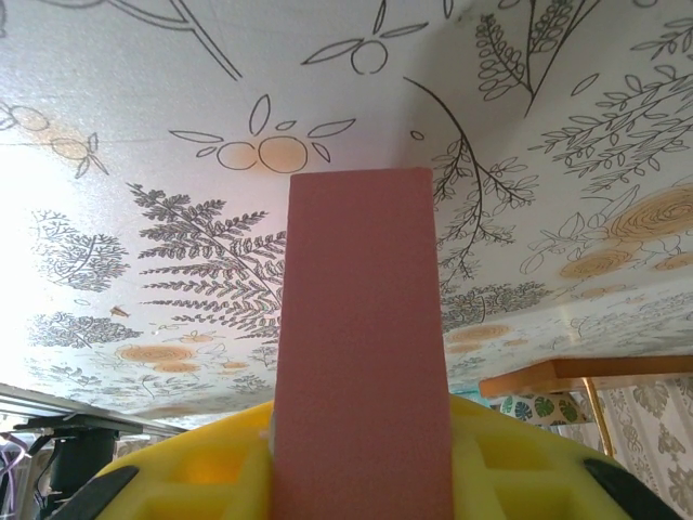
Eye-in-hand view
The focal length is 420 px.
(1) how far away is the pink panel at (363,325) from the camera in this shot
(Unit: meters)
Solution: 0.073 m or so.
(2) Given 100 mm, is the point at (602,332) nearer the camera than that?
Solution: nope
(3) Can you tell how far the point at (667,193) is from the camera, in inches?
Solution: It's about 5.0 in away.
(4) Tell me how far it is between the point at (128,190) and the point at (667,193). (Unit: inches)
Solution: It's about 5.9 in.
